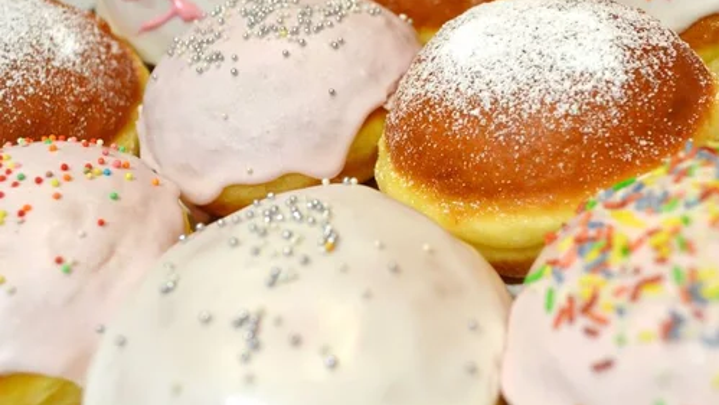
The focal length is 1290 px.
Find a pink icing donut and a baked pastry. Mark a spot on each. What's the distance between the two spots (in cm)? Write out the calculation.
Pink icing donut: at (271, 88), depth ≈ 35.8 cm
Baked pastry: at (541, 116), depth ≈ 31.8 cm
Offset across the image ≈ 7.2 cm
Depth offset = 35.8 − 31.8 = 4.0 cm
Total distance = √(offset across the image² + depth offset²) = √(7.2² + 4.0²) = 8.2 cm
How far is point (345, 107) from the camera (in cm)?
36.1
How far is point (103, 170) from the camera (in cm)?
33.9
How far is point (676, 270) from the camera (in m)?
0.256
